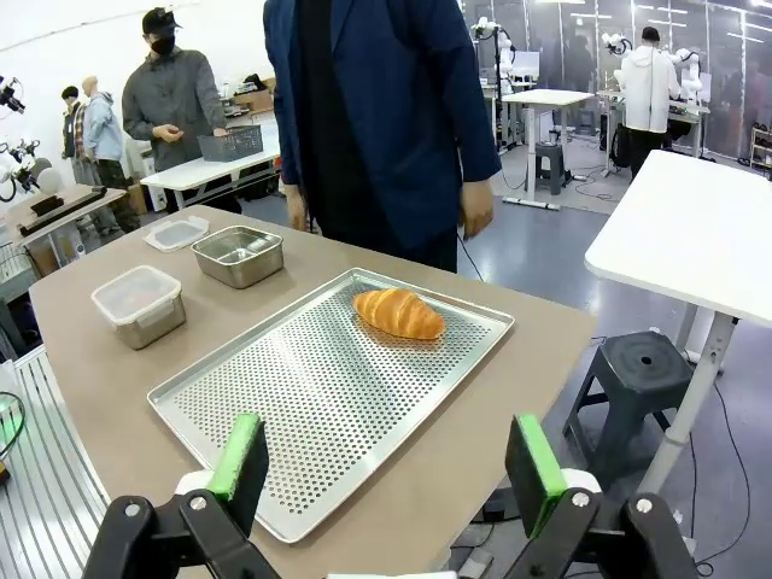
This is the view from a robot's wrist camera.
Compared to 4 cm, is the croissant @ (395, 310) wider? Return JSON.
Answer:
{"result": true}
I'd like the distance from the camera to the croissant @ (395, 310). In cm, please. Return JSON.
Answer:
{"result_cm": 57.1}
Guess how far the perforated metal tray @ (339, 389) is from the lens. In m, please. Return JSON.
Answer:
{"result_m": 0.509}
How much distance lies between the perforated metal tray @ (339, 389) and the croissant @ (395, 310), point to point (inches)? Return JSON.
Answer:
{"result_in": 5.1}
